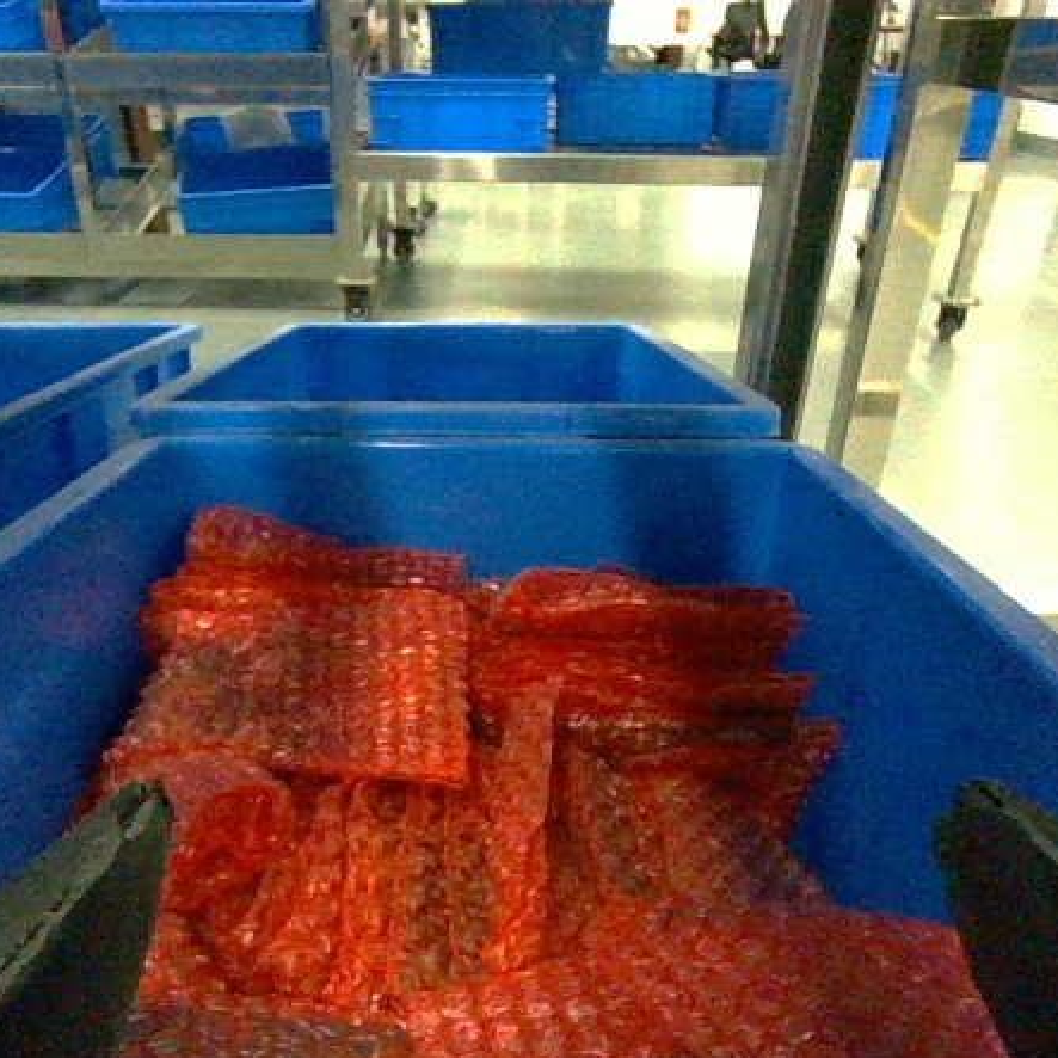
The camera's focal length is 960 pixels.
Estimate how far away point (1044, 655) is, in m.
0.262
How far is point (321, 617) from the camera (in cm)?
43.1
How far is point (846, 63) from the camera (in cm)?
66.2
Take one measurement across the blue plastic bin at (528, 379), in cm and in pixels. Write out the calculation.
Real size ≈ 34.3 cm
Endpoints: (187, 379), (724, 379)
Size in the image = 724 − 187 = 537 px
